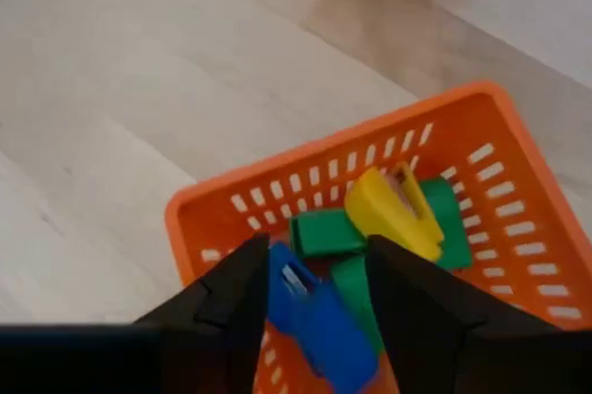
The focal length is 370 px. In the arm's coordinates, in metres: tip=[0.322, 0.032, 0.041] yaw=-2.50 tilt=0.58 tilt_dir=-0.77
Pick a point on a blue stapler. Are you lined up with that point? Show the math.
Blue stapler: pixel (291, 283)
Spot straight below the gripper: (323, 254)
Error right in the image ≈ -0.011 m
Error up in the image ≈ -0.010 m
Image right, in the arm's axes = (cos(yaw), sin(yaw)) = (cos(-2.50), sin(-2.50)) = (-0.801, -0.598)
Image up, in the arm's axes = (-sin(yaw), cos(yaw)) = (0.598, -0.801)
Move = error right × image right + error up × image up = -0.011 × (-0.801, -0.598) + (-0.010) × (0.598, -0.801) = (0.003, 0.015) m
New position = tip + move = (0.322, 0.032) + (0.003, 0.015) = (0.325, 0.047) m
Distance to move = √(0.003² + 0.015²) = 0.015 m
Lined up (within 0.02 m)? 0.015 < 0.02, so yes
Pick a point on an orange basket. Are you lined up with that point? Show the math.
Orange basket: pixel (518, 201)
Spot straight below the gripper: (323, 254)
Error right in the image ≈ 0.063 m
Error up in the image ≈ 0.016 m
Image right, in the arm's axes = (cos(yaw), sin(yaw)) = (cos(-2.50), sin(-2.50)) = (-0.801, -0.598)
Image up, in the arm's axes = (-sin(yaw), cos(yaw)) = (0.598, -0.801)
Move = error right × image right + error up × image up = 0.063 × (-0.801, -0.598) + 0.016 × (0.598, -0.801) = (-0.041, -0.050) m
New position = tip + move = (0.322, 0.032) + (-0.041, -0.050) = (0.281, -0.018) m
Distance to move = √((-0.041)² + (-0.050)²) = 0.065 m
Lined up (within 0.02 m)? 0.065 ≥ 0.02, so no
